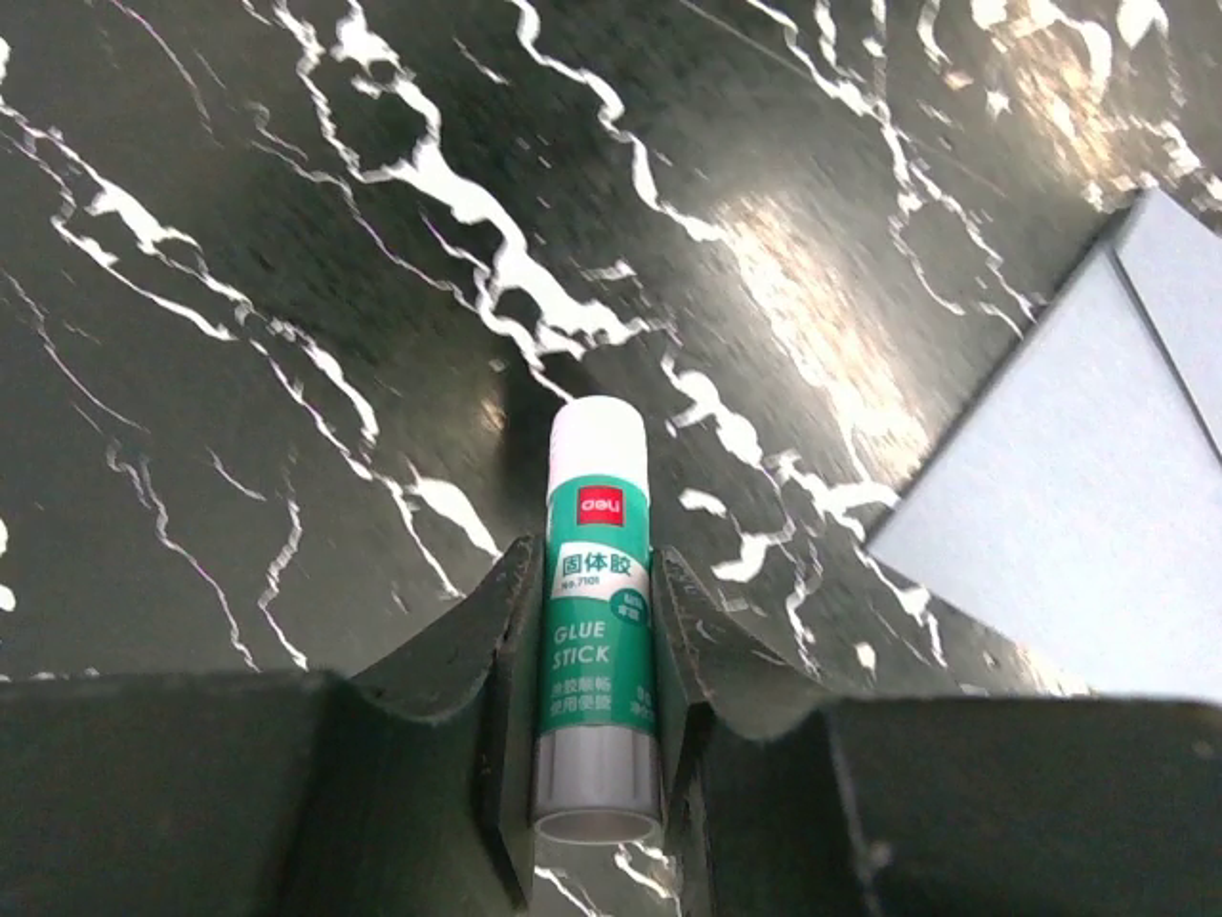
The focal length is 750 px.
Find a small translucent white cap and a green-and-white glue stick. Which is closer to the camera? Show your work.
Small translucent white cap: at (596, 430), depth: about 15.4 cm
Green-and-white glue stick: at (596, 749), depth: about 10.5 cm
Compare the depths: 10.5 < 15.4
Answer: green-and-white glue stick
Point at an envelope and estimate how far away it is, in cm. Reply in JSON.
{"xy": [1062, 520], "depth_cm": 19.8}
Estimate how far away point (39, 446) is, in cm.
18.3
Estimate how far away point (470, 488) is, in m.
0.19
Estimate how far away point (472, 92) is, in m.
0.16
